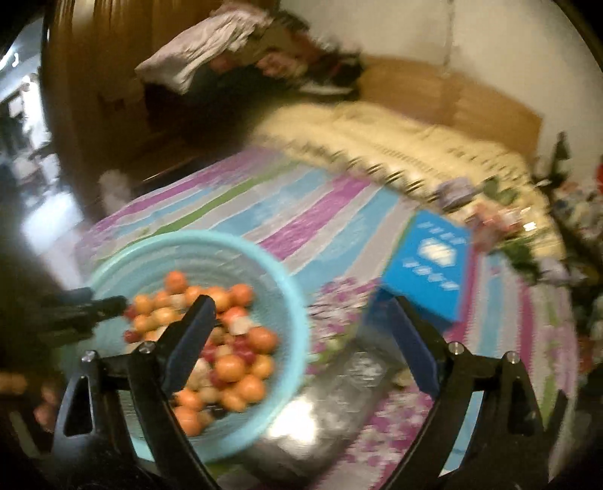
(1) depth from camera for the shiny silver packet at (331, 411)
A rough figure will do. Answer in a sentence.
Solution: From where the picture was taken, the shiny silver packet at (331, 411) is about 18 centimeters away.
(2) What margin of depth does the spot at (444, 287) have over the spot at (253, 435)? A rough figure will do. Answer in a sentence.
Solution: Compared with the spot at (253, 435), the spot at (444, 287) is farther from the lens by 4 centimeters.
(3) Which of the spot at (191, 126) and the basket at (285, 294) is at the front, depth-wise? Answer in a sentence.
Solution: Looking at the spot at (191, 126) and the basket at (285, 294), what sits nearer the lens is the basket at (285, 294).
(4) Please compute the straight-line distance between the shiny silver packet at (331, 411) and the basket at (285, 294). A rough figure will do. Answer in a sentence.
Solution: The distance from the shiny silver packet at (331, 411) to the basket at (285, 294) is 16 centimeters.
